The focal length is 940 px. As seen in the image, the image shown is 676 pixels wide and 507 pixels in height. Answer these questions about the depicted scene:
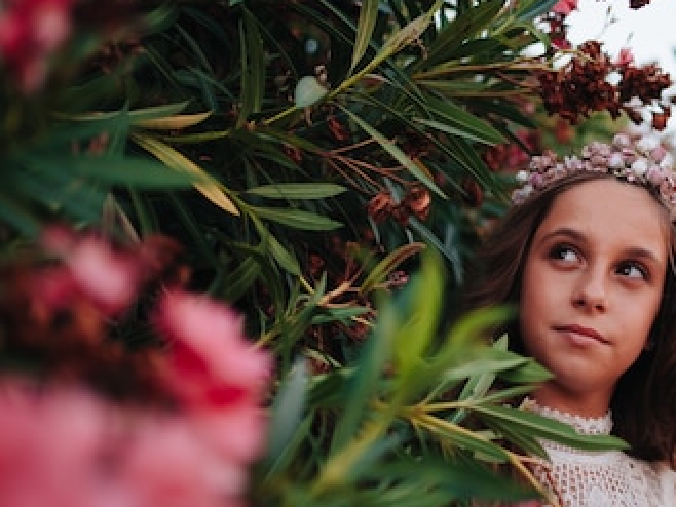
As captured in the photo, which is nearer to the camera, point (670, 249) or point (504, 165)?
point (670, 249)

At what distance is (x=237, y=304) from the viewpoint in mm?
1347

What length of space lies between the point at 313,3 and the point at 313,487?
94 centimetres

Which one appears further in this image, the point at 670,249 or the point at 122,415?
the point at 670,249

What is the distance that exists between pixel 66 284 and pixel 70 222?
0.26 m

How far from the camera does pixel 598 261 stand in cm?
176

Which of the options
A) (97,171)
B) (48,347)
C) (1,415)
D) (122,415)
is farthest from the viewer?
(97,171)

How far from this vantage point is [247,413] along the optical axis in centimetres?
51

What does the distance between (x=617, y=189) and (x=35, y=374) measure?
60.4 inches

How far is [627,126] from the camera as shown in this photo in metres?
3.71

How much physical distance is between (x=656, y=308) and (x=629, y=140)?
388 mm

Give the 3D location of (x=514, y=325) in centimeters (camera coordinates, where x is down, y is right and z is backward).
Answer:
(15, 36, -189)

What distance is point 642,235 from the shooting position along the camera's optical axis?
5.94ft

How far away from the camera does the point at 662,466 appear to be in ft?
6.31

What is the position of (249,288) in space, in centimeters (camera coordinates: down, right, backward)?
(5, -11, -122)

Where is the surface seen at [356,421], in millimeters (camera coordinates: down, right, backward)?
(147, 16, -812)

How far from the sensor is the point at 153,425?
43 centimetres

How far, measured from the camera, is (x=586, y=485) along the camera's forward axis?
69.4 inches

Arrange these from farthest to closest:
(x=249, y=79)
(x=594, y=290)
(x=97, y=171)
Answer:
(x=594, y=290) → (x=249, y=79) → (x=97, y=171)

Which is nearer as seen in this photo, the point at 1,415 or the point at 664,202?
the point at 1,415

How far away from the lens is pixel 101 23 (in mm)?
577

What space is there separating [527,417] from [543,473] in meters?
0.46

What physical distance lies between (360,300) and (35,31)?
932 mm
